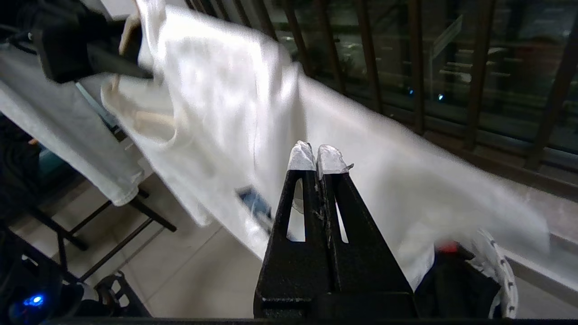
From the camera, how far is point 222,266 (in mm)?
1078

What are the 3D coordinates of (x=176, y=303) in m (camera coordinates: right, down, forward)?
(-0.409, 0.501, 1.028)

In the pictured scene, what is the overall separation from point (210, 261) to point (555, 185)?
105.0cm

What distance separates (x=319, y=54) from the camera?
911 mm

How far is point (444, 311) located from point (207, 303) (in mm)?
771

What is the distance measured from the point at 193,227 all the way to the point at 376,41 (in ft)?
3.381

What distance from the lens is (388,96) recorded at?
0.822 meters

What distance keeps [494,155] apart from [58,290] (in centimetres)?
91.2

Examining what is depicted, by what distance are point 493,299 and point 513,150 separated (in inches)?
13.15

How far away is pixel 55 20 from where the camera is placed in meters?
0.297

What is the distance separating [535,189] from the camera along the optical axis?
0.617 meters

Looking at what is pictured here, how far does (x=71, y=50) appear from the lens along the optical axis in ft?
1.001

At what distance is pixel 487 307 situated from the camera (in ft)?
1.583

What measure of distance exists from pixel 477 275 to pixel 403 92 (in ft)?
1.537

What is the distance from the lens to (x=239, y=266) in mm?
1054

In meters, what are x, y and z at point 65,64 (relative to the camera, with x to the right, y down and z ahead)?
(-0.239, -0.104, 0.304)

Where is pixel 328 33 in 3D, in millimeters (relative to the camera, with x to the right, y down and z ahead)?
(103, -356, 799)

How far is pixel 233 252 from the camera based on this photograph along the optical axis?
111.1 cm
